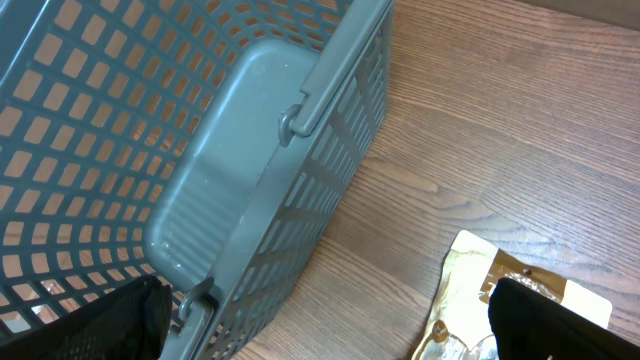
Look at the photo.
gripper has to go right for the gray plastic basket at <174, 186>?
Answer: no
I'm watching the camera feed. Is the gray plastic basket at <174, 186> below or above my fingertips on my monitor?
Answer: above
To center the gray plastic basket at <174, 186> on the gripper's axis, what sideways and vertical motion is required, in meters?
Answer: left: 0.214 m; down: 0.141 m
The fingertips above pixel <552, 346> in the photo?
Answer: yes
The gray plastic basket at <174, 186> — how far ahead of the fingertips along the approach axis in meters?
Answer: about 0.346 m
